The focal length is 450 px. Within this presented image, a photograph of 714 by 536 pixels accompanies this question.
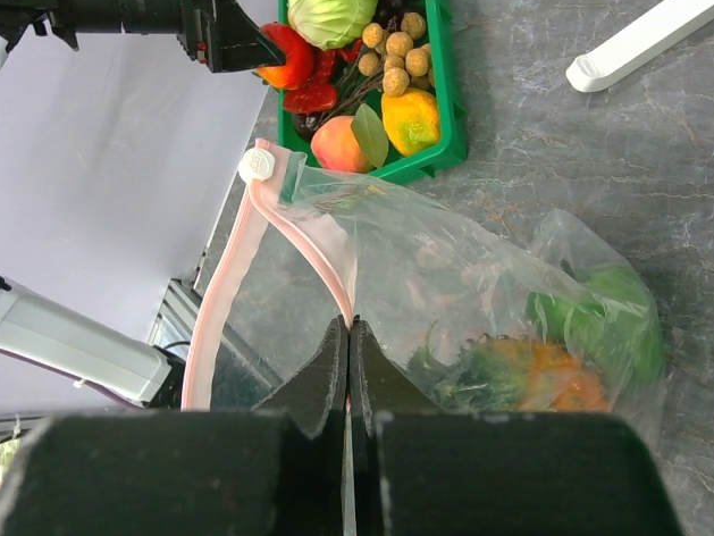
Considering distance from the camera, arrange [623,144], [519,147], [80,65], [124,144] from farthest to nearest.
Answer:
[124,144] → [80,65] → [519,147] → [623,144]

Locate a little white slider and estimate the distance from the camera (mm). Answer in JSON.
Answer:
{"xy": [255, 167], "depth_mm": 193}

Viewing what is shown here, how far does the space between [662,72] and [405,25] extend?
25.3cm

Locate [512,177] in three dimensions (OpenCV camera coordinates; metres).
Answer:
(0.151, -0.088, 0.431)

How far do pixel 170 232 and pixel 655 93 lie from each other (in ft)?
2.42

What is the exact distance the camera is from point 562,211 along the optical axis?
0.39 m

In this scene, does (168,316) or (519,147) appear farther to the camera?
(168,316)

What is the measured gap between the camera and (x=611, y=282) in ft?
1.09

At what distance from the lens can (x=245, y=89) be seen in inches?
31.09

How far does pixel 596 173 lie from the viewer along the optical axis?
1.251 feet

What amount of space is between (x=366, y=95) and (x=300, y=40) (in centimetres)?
10.1

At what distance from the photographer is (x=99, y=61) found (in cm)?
63.1

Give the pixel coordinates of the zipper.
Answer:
[218, 312]

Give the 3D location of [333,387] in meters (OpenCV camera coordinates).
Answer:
(-0.005, 0.024, 0.089)

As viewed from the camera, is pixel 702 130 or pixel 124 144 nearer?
pixel 702 130

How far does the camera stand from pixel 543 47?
1.419 ft

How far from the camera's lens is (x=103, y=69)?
63.9 centimetres

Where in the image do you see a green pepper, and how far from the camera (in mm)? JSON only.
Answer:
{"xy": [609, 312], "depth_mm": 314}

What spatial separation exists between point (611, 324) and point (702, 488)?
126 mm

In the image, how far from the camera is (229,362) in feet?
2.15
